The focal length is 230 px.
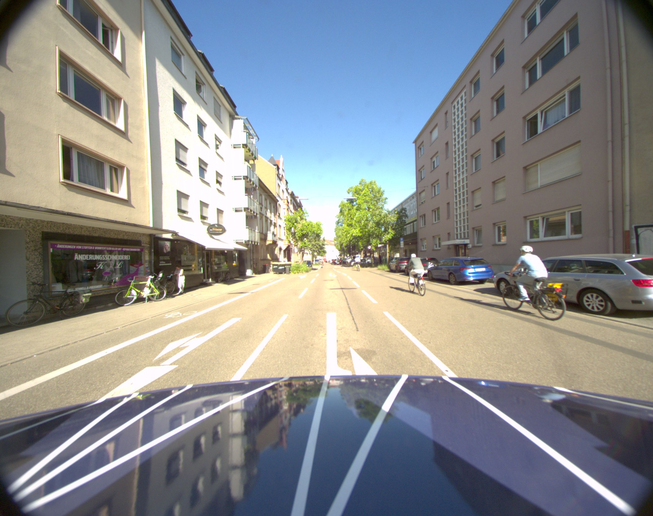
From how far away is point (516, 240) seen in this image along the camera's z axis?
13.4 metres

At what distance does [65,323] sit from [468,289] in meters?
15.3

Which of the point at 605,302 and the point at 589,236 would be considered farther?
the point at 589,236

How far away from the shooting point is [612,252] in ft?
28.7

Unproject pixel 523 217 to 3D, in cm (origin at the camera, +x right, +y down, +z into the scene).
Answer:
(1091, -239, 1277)

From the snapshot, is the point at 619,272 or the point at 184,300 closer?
the point at 619,272

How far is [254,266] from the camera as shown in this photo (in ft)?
80.7

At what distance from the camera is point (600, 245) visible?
9182mm

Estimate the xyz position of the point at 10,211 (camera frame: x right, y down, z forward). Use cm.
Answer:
(-709, -110, 512)

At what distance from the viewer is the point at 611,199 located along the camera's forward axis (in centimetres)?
873

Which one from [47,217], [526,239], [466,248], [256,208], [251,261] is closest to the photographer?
[47,217]

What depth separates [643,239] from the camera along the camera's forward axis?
7.99 metres

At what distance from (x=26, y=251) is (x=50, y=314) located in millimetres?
1817

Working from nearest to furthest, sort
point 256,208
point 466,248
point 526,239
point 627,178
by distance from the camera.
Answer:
point 627,178 < point 526,239 < point 466,248 < point 256,208

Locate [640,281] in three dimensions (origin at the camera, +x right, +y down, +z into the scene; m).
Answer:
(6.80, 0.46, 4.99)

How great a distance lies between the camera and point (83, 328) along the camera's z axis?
6.28m

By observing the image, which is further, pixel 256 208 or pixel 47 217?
pixel 256 208

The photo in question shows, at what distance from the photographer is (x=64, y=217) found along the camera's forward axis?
6.17 m

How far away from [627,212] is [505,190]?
666 centimetres

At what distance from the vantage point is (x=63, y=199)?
7165 mm

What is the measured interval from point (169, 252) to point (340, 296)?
9.10m

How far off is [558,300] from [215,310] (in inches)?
387

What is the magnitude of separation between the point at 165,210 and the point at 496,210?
19406 millimetres
